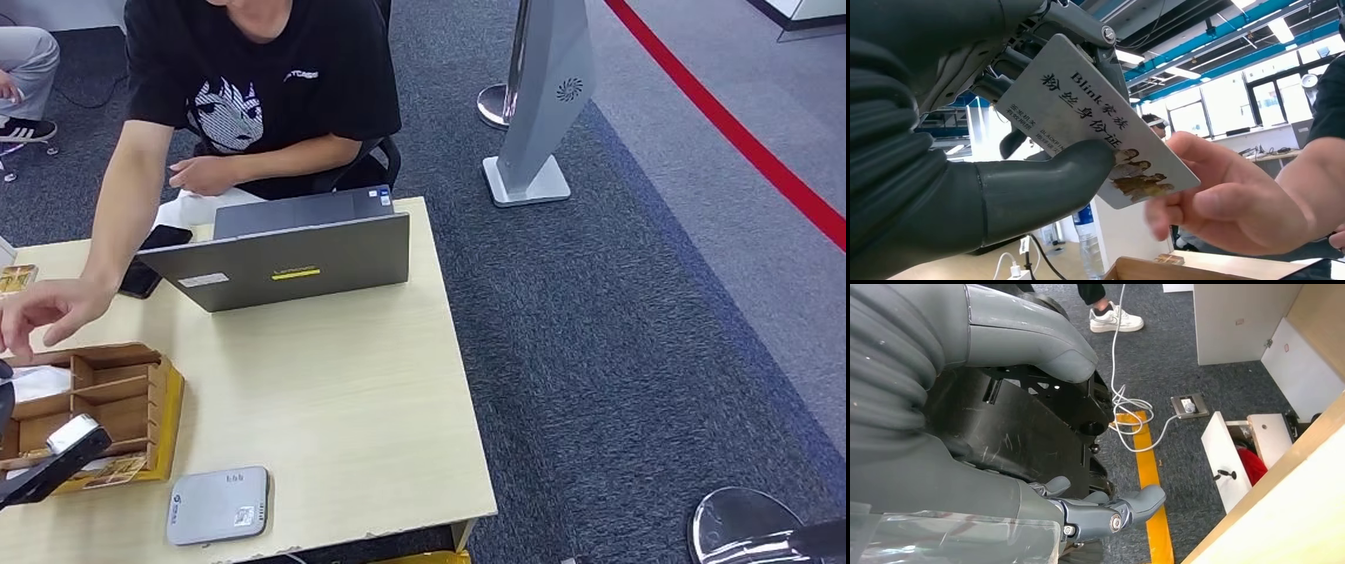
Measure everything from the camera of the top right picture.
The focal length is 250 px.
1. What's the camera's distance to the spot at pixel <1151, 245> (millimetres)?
571 mm
